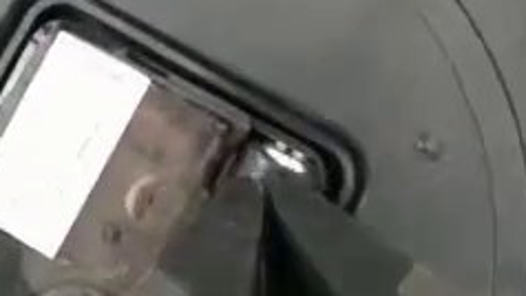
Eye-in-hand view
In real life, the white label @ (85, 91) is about 0.035 metres long.
